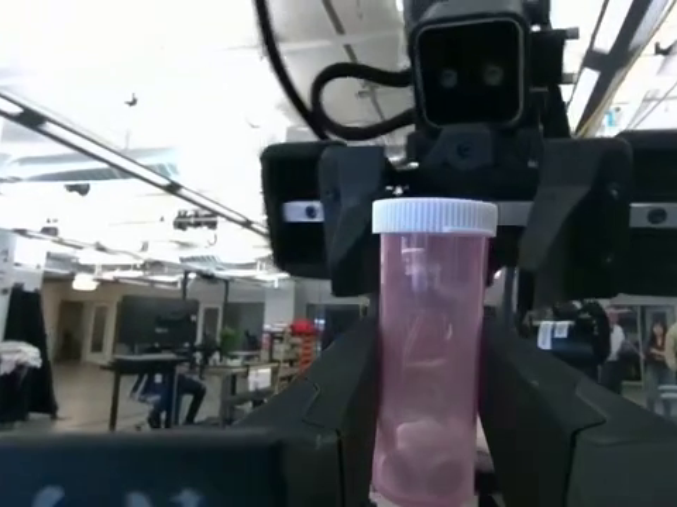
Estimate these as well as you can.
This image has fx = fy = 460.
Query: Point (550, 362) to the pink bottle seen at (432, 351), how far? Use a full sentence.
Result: The Euclidean distance from point (550, 362) to the pink bottle seen at (432, 351) measures 0.023m.
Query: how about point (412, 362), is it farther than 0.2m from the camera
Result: no
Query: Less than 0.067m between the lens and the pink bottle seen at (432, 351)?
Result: no
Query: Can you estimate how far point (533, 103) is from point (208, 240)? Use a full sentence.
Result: Point (208, 240) and point (533, 103) are 4.679m apart.
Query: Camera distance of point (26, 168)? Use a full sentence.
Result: From the lens, point (26, 168) is about 3.940m away.
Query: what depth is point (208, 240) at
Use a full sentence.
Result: In camera coordinates, point (208, 240) has a depth of 4.666m.
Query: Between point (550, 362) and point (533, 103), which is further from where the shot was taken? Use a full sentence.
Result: Of point (533, 103) and point (550, 362), the one sitting further away is point (533, 103).
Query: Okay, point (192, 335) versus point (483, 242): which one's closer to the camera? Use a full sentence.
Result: Measured from the camera, the closer of point (192, 335) and point (483, 242) is point (483, 242).
